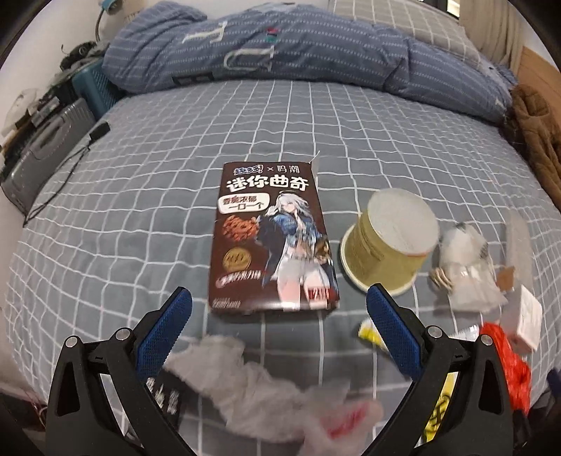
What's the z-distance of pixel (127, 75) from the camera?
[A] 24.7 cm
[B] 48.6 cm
B
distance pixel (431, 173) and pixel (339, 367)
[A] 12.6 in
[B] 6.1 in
A
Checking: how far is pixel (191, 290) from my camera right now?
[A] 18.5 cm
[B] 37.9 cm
A
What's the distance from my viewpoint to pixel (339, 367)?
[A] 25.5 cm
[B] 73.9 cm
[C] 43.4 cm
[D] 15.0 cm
D
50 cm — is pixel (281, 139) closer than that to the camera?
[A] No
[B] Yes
B
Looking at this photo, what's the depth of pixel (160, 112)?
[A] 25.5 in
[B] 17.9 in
B
